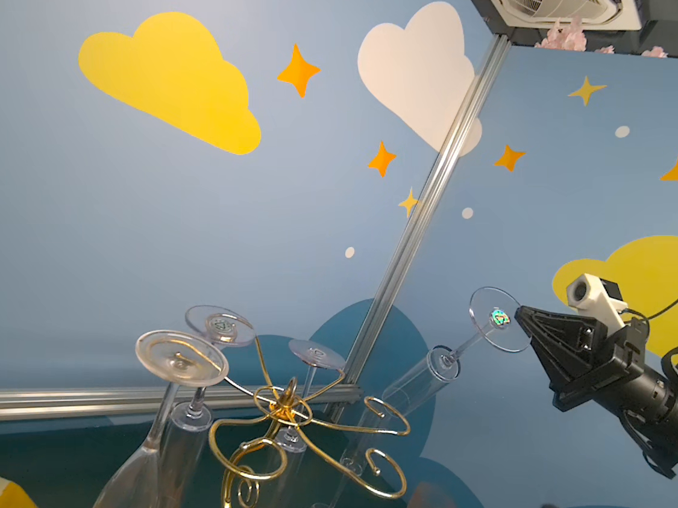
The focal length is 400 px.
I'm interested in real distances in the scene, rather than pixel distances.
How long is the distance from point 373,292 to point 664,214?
1.927ft

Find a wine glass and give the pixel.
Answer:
[499,319]

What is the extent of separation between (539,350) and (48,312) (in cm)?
63.0

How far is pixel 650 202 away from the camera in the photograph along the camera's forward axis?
70.2cm

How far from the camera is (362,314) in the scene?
1.018 m

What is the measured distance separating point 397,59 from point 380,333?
0.577 m

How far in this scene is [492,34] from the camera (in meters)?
0.936

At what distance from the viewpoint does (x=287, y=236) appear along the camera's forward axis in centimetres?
78.4

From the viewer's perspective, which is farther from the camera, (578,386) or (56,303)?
(56,303)

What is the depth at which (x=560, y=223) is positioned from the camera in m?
0.792

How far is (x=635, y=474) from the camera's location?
2.051 ft

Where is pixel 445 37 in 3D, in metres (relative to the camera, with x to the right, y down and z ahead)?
(0.212, -0.393, 0.849)

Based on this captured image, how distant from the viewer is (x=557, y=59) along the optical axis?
86.6 cm

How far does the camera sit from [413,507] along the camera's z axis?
2.278 ft

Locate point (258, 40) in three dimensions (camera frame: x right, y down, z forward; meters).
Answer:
(-0.116, -0.282, 0.622)

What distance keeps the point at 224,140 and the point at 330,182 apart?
22.8cm

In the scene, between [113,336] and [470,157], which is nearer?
[113,336]

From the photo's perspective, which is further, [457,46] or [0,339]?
[457,46]
